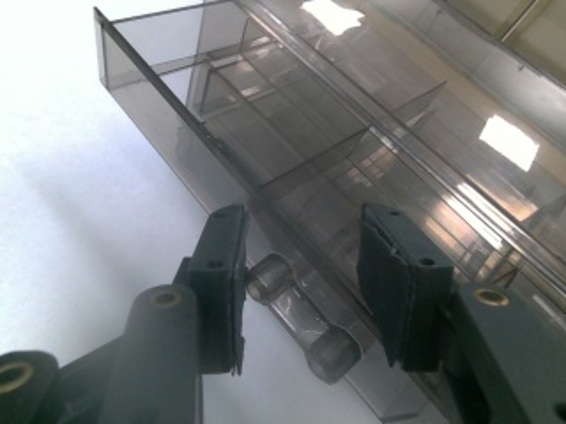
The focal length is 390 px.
**Question:** how far is the surface at (175, 258) from the surface at (9, 122) in real life
Use centimetres.
**Answer:** About 11.9 centimetres.

**Question:** Which one is farther, camera-wise: the surface at (434, 292) or the surface at (9, 122)?
**Answer:** The surface at (9, 122) sits farther back.

**Question:** What's the straight distance from the surface at (7, 154) over to the surface at (197, 205)? Use centimetres.
**Answer:** Best guess: 9.9 centimetres.

**Question:** is the surface at (7, 154) nearer to camera compared to the surface at (223, 234)
(Y/N)
**Answer:** N.

